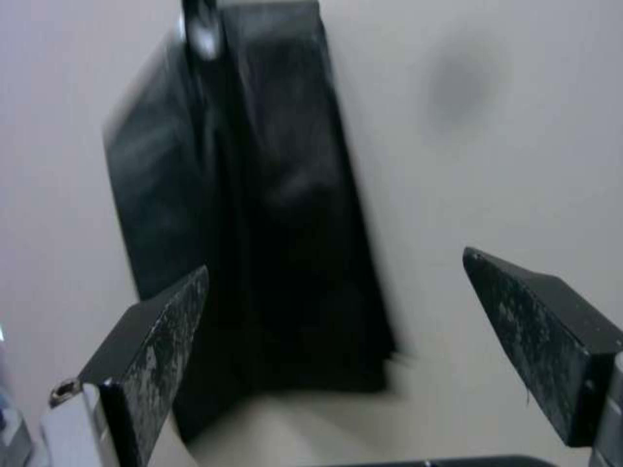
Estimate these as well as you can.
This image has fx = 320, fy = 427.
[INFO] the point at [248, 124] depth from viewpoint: 34.1 cm
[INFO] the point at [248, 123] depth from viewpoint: 34.1 cm
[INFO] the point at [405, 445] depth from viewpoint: 37.4 cm
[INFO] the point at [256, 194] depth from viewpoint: 34.2 cm
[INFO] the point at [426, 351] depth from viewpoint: 35.9 cm
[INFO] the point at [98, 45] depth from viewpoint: 47.2 cm
